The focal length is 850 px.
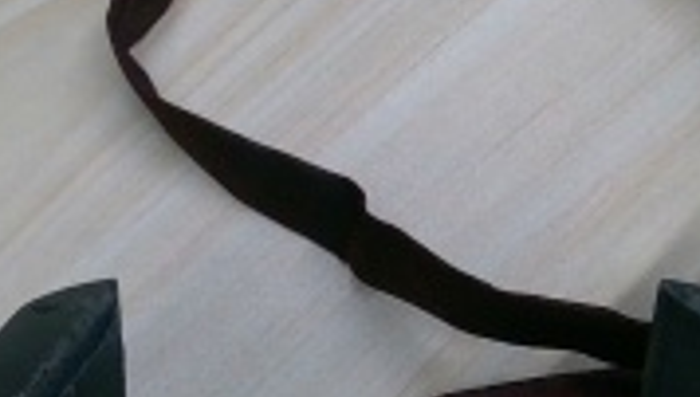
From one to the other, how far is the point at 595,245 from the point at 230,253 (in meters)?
0.066

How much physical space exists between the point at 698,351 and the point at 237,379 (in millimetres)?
80

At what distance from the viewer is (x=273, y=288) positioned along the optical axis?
152 mm

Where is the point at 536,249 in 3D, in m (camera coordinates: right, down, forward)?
(0.033, 0.010, 0.155)

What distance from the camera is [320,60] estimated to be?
178 mm

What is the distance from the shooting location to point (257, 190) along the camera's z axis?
0.159 meters

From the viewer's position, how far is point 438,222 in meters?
0.159

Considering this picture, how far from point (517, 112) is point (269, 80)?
5.0cm

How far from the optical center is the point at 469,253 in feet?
0.508

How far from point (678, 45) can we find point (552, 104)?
0.030m

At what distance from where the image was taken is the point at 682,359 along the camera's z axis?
9.0 cm

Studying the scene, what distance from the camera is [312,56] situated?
179 mm

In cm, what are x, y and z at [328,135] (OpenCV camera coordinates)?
(-0.4, -1.2, 16.9)

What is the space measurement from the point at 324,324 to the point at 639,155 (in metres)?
0.068

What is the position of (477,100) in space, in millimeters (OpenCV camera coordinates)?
(25, -19, 172)

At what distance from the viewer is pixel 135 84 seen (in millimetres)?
169

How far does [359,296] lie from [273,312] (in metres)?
0.016

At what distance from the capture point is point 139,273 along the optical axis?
0.155 meters
